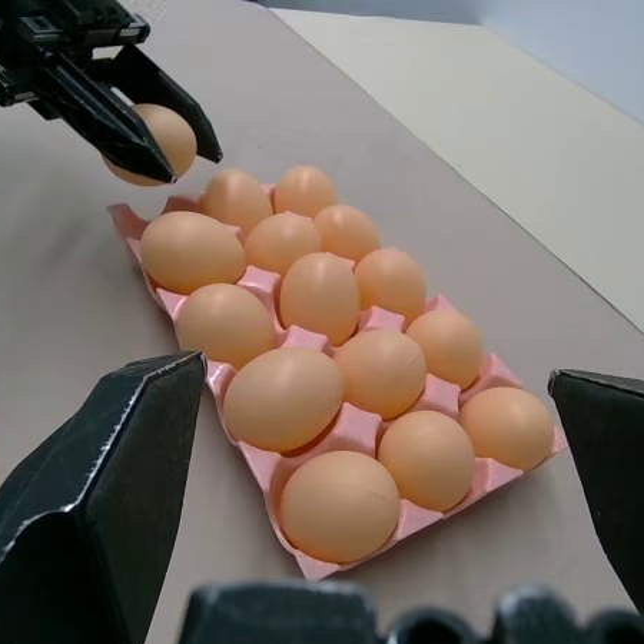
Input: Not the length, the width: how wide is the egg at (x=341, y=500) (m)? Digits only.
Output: 0.042
